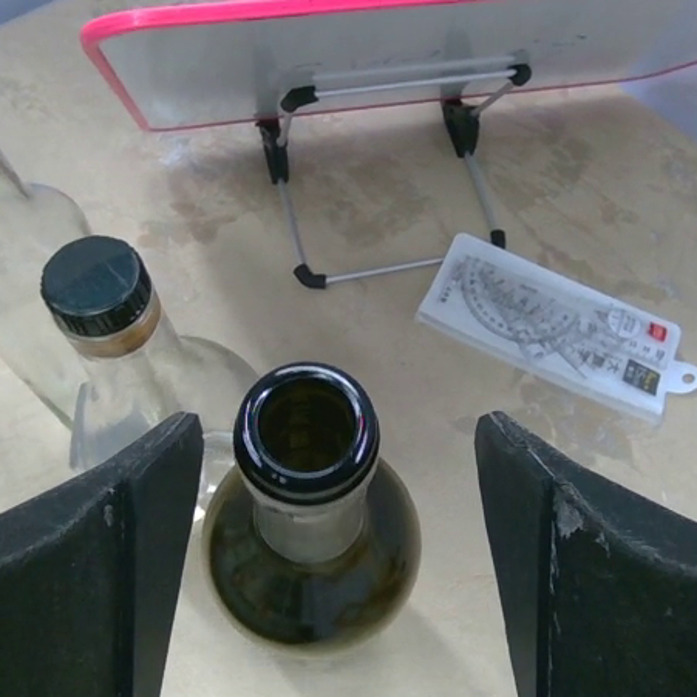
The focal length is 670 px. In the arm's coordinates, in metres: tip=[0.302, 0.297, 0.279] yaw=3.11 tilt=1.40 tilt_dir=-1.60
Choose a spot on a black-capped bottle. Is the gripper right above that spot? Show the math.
Black-capped bottle: pixel (163, 373)
Where the gripper would land: (339, 425)
Error right in the image ~ -0.056 m
Error up in the image ~ 0.043 m
Image right, in the arm's axes = (cos(yaw), sin(yaw)) = (cos(3.11), sin(3.11)) = (-1.000, 0.032)
Image up, in the arm's axes = (-sin(yaw), cos(yaw)) = (-0.032, -1.000)
Move = error right * image right + error up * image up = -0.056 * (-1.000, 0.032) + 0.043 * (-0.032, -1.000) = (0.055, -0.045) m
New position = tip + move = (0.302, 0.297) + (0.055, -0.045) = (0.357, 0.252) m
Length of the move = sqrt(0.055**2 + (-0.045)**2) = 0.071 m
Lined up (within 0.02 m)? 0.071 >= 0.02, so no
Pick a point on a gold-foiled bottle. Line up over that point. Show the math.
Gold-foiled bottle: pixel (299, 600)
Where the gripper would land: (339, 425)
Error right in the image ~ -0.010 m
Error up in the image ~ -0.026 m
Image right, in the arm's axes = (cos(yaw), sin(yaw)) = (cos(3.11), sin(3.11)) = (-1.000, 0.032)
Image up, in the arm's axes = (-sin(yaw), cos(yaw)) = (-0.032, -1.000)
Move = error right * image right + error up * image up = -0.010 * (-1.000, 0.032) + (-0.026) * (-0.032, -1.000) = (0.011, 0.026) m
New position = tip + move = (0.302, 0.297) + (0.011, 0.026) = (0.313, 0.323) m
Length of the move = sqrt(0.011**2 + 0.026**2) = 0.028 m
Lined up before the move (within 0.02 m)? 0.028 >= 0.02, so no
